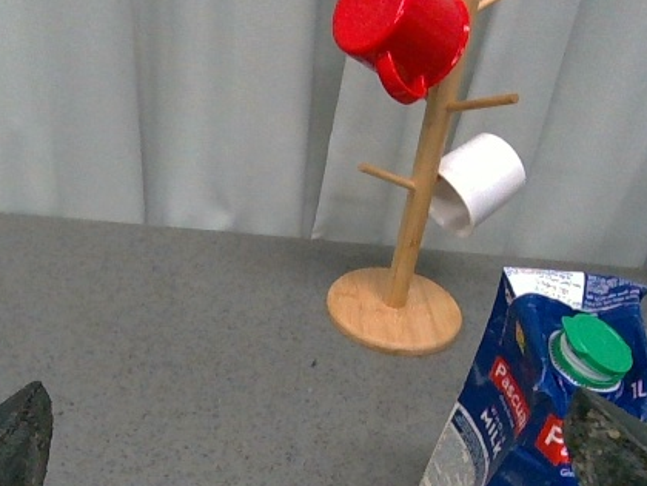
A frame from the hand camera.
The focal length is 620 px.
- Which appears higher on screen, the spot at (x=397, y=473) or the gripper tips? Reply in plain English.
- The gripper tips are higher in the 2D image.
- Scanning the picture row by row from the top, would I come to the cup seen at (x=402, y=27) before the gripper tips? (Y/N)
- Y.
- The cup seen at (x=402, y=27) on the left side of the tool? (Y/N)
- N
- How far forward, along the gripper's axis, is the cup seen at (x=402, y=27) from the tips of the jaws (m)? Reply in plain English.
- Ignoring sideways offset, the cup seen at (x=402, y=27) is ahead of the fingertips along the tool axis by 0.349 m.
